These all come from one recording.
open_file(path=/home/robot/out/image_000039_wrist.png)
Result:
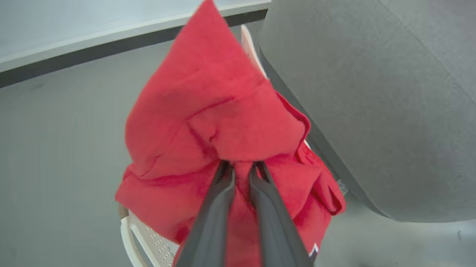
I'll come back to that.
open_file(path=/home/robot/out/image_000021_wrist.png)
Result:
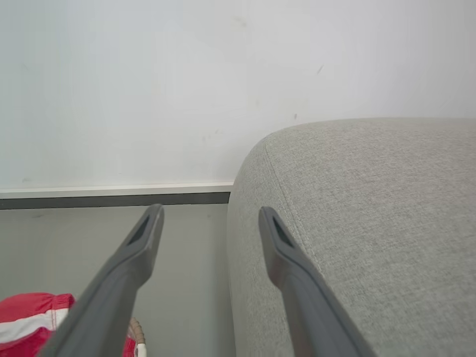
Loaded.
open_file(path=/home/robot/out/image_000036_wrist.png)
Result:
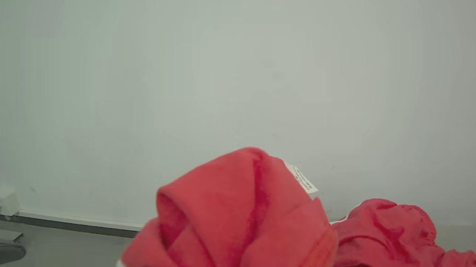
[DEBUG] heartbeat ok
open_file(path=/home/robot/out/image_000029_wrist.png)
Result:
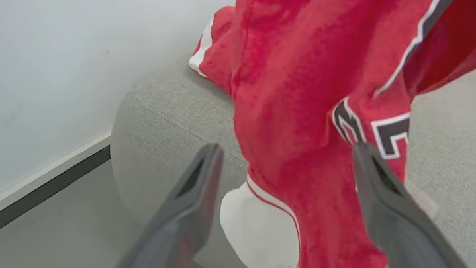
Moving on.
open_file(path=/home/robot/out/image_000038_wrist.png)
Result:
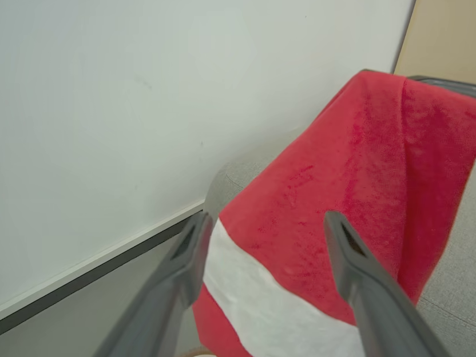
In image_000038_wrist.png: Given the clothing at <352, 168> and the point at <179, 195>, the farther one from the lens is the point at <179, 195>.
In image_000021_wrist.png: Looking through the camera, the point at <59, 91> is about 18.9 inches away.
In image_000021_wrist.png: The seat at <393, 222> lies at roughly 6.9 inches from the camera.
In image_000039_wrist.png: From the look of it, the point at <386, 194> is 13.4 inches from the camera.
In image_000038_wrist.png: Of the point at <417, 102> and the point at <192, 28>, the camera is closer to the point at <417, 102>.
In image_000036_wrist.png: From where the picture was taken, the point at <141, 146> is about 28.0 inches away.
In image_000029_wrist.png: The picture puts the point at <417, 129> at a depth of 16.4 inches.
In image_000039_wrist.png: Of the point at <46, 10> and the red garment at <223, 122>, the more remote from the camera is the point at <46, 10>.
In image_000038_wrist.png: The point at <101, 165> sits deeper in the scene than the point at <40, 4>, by 6.6 inches.
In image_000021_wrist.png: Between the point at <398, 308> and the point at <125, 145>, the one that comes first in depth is the point at <398, 308>.
